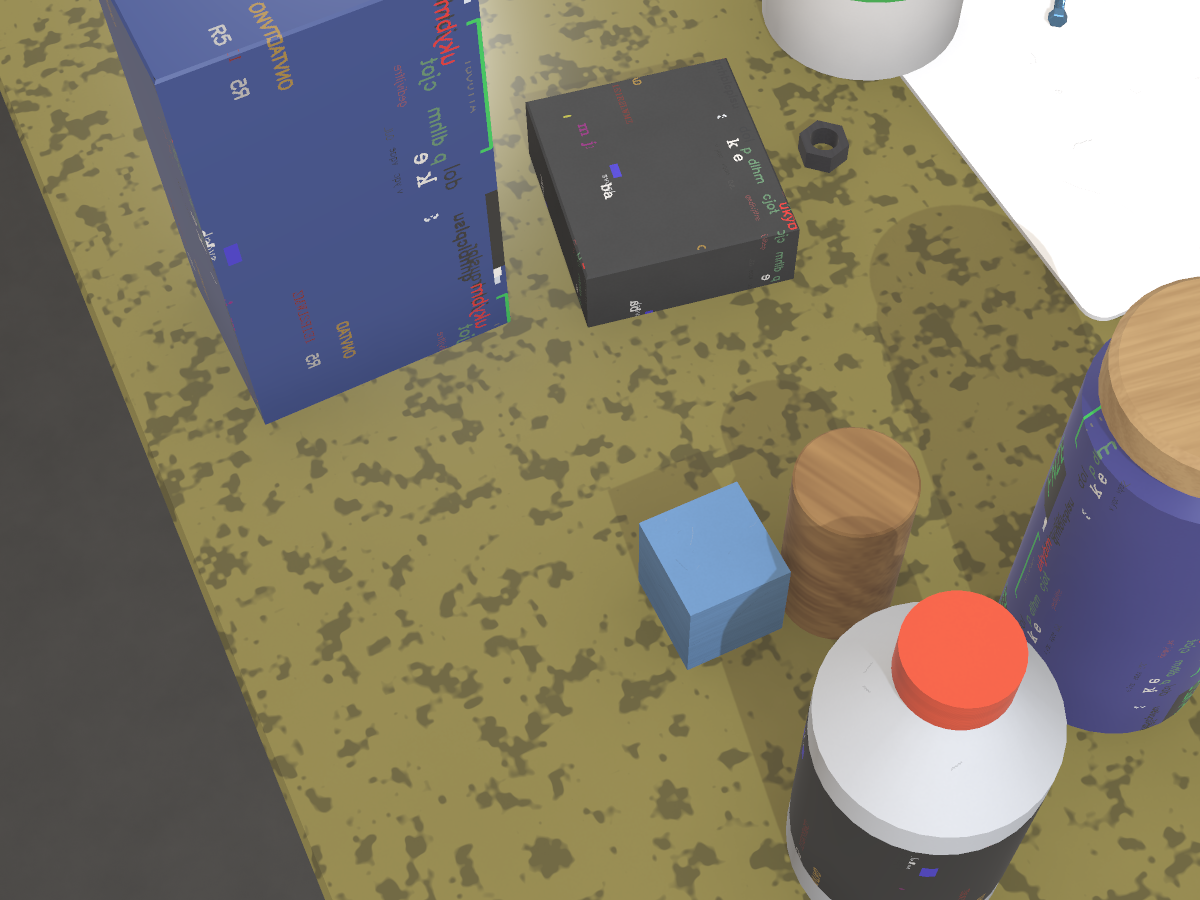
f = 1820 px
Measured from the camera, the bottle seen at (923, 754) is 431 mm away.
The depth of the cylinder seen at (847, 528) is 508 mm.
Along the camera's viewing axis, the nut seen at (825, 137) is 665 mm out.
From where the picture was taken, the block seen at (712, 575) is about 534 mm away.
As far as I can tell, the surface at (1022, 497) is 590 mm from the camera.
